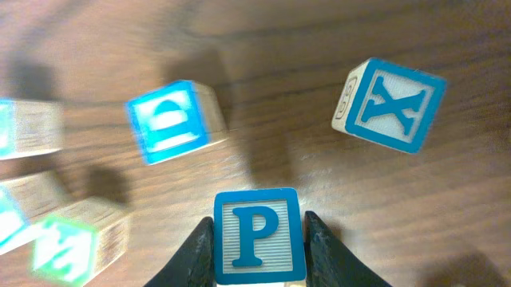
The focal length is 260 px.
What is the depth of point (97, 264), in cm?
13.3
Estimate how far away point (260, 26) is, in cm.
13.5
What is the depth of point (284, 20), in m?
0.133
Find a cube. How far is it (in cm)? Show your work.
Location: (393, 94)
Opposite edges: (376, 142), (401, 66)
Size in pixels = sqrt((401 - 376)^2 + (142 - 66)^2) = 80 px
Physical size ≈ 3.0 cm
Depth = focal length * physical size / size in pixels = 260 * 3.0 / 80 = 9.8 cm
